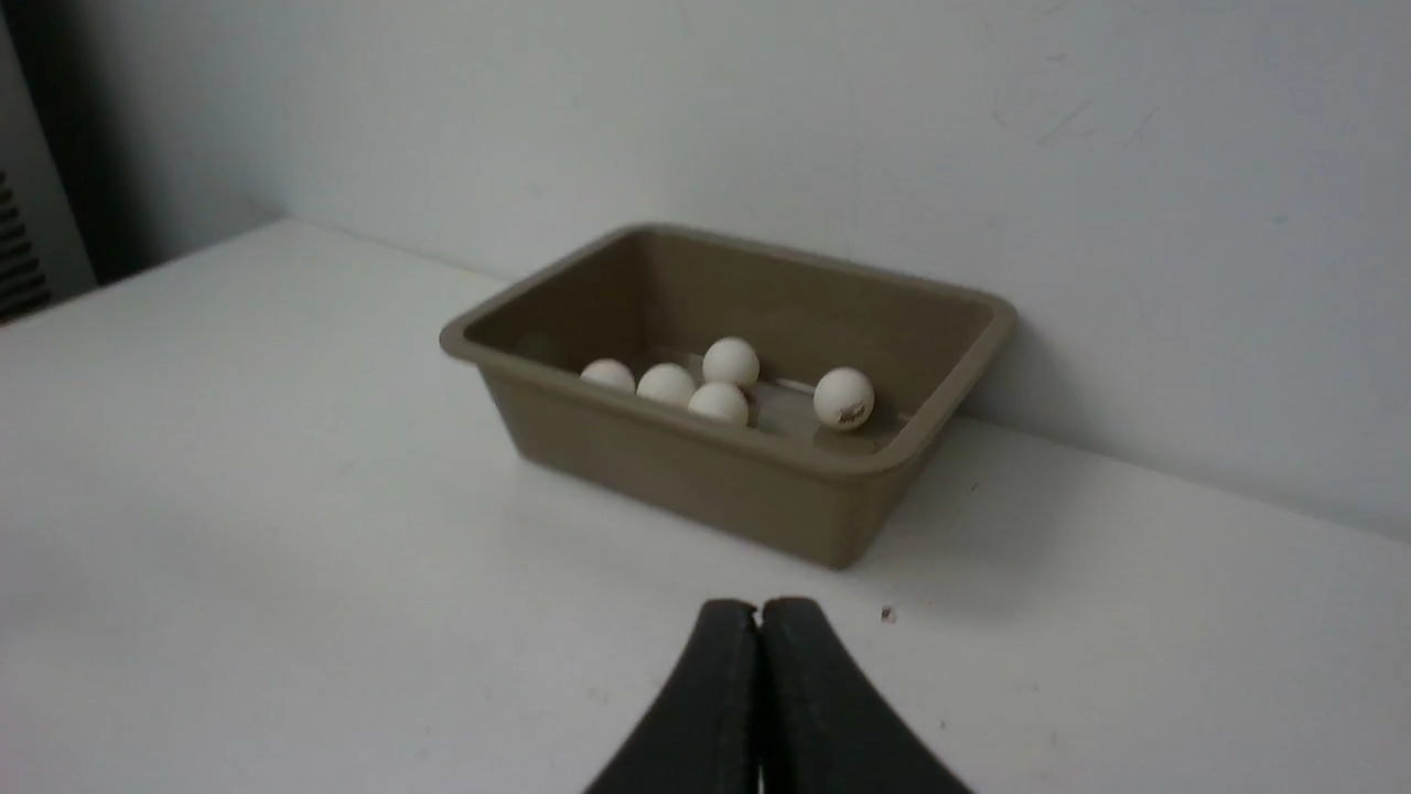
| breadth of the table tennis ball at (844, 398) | 40 millimetres |
